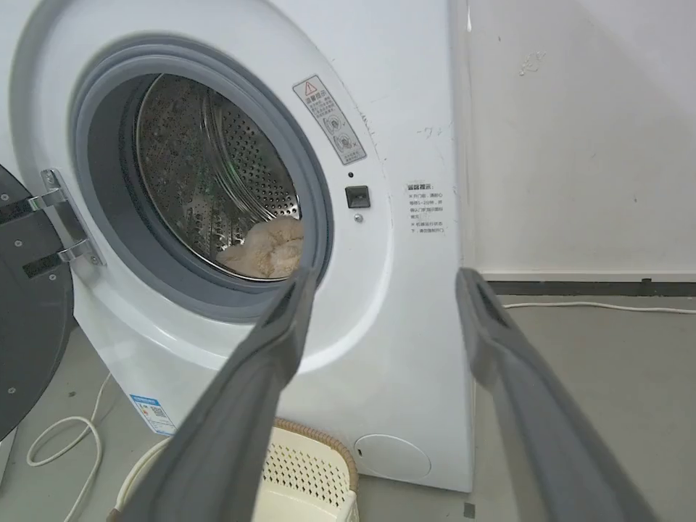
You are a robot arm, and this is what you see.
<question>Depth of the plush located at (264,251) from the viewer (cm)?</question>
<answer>Around 62.2 cm.</answer>
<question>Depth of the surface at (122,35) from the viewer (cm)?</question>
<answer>Around 34.6 cm.</answer>
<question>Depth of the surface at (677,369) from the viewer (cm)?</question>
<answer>Around 61.8 cm.</answer>
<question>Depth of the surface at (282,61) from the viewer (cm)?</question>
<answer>Around 30.7 cm.</answer>
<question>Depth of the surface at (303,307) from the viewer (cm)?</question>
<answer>Around 9.6 cm.</answer>
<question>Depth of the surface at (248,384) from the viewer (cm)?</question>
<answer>Around 7.2 cm.</answer>
